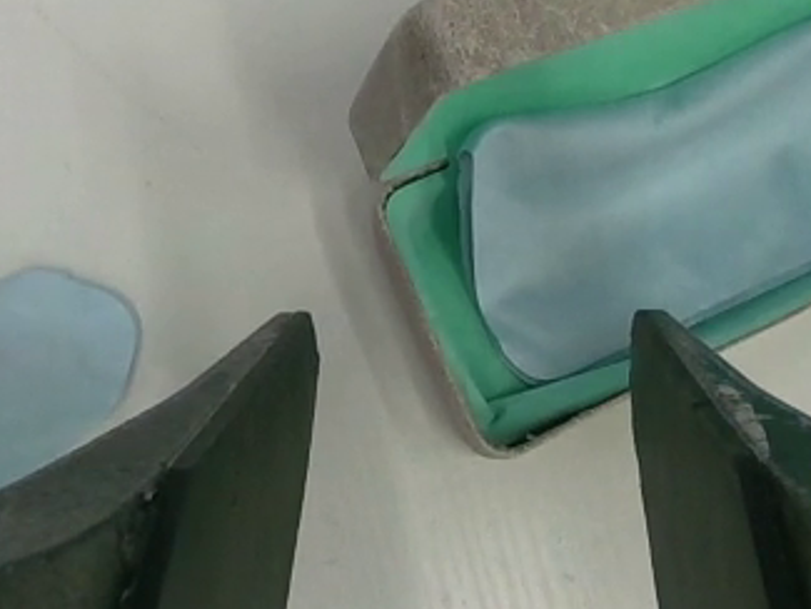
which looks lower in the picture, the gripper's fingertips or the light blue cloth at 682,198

In the picture, the gripper's fingertips appear lower than the light blue cloth at 682,198.

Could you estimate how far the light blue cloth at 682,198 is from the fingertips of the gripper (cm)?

It measures 11.7 centimetres.

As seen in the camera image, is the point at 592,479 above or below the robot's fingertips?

The point at 592,479 appears below the robot's fingertips in the camera image.

